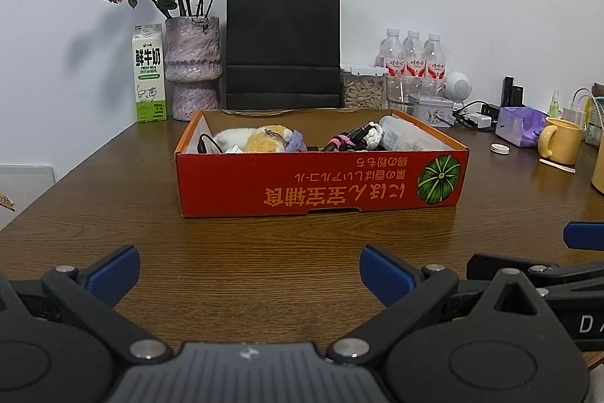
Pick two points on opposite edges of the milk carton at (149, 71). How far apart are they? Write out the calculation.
Actual size ≈ 7.0 cm
Edge pixels: (134, 73), (164, 71)
Size in the image = sqrt((164 - 134)^2 + (73 - 71)^2) = 30 px
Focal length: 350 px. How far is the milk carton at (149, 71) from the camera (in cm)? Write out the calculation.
Depth = focal length * actual size / size in the image = 350 * 7.0 / 30 = 81.7 cm
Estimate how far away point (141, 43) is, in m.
0.74
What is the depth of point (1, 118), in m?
0.92
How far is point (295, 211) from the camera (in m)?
0.36
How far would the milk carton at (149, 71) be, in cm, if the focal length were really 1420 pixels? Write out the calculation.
Depth = focal length * actual size / size in the image = 1420 * 7.0 / 30 = 331.3 cm
